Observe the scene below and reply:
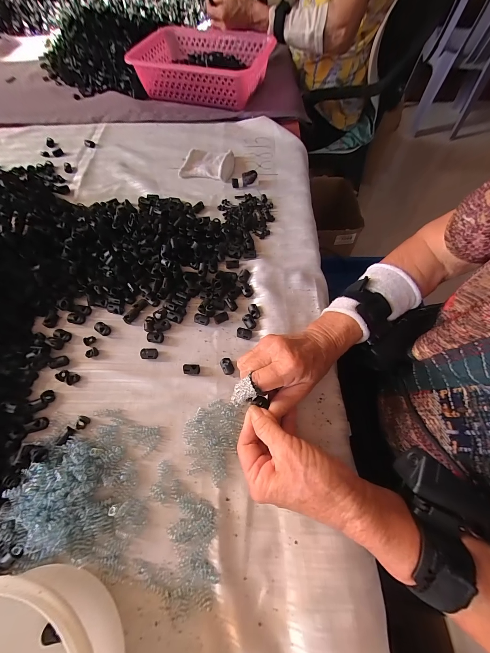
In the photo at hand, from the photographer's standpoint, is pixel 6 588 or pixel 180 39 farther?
pixel 180 39

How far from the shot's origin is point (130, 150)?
19.51 inches

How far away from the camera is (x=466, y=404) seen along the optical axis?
0.243 meters

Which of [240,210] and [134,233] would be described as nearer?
[134,233]

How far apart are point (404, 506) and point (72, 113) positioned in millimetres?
874

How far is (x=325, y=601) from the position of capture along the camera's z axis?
8.34 inches

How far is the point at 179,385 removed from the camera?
11.89 inches

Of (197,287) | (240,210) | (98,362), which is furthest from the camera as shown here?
(240,210)

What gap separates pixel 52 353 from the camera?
1.053 feet

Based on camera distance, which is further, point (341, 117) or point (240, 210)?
point (341, 117)

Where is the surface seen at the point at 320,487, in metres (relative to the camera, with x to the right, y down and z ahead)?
(0.056, 0.121, 0.188)

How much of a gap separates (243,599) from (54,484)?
200mm

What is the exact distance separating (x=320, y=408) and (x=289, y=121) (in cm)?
50.8

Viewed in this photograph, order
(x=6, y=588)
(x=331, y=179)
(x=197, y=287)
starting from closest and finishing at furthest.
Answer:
(x=6, y=588) < (x=197, y=287) < (x=331, y=179)

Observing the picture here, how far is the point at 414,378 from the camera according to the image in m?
0.299

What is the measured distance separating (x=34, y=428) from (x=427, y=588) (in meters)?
0.374

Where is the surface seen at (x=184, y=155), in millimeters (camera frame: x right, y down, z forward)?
(-114, -323, 474)

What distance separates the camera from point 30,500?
0.760 feet

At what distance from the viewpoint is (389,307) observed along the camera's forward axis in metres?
0.288

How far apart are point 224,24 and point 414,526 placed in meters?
0.750

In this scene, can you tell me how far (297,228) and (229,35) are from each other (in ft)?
1.279

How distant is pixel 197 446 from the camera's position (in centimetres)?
27.2

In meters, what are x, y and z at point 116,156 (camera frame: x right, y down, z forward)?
(-0.252, -0.333, 0.490)
